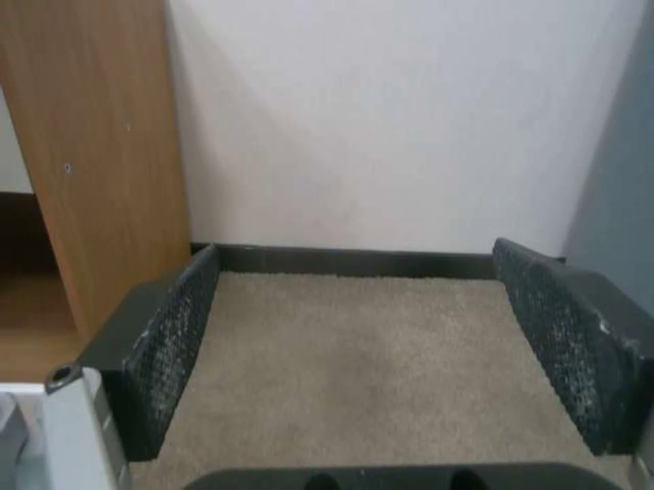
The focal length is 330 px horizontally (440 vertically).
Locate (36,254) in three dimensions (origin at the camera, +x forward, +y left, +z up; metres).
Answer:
(0.621, 0.555, -0.012)

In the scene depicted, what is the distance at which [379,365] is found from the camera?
59.9 cm

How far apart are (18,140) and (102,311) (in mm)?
181

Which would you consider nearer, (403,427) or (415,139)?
(403,427)

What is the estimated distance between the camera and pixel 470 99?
0.641m

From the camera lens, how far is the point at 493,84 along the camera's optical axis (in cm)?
63.1

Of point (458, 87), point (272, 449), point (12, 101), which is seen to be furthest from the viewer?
point (458, 87)

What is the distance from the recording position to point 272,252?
0.752 meters

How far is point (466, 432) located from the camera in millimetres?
518

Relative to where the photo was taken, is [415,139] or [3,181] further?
[415,139]

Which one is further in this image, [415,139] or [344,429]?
[415,139]

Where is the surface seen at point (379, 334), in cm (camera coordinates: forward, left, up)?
(65.4, -10.1, -13.2)

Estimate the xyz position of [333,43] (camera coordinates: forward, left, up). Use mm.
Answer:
(594, -9, 274)

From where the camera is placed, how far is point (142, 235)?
0.519 m

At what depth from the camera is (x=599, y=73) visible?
628 mm

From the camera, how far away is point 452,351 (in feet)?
2.092

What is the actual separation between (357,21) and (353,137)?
158mm

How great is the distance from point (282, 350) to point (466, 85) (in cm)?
51.4

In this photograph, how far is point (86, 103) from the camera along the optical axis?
0.381m

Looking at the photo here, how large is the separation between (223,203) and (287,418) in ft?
1.216

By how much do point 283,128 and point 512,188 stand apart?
502 millimetres

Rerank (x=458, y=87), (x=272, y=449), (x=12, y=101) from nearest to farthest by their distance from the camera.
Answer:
(x=12, y=101) < (x=272, y=449) < (x=458, y=87)

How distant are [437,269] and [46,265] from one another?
0.799 meters
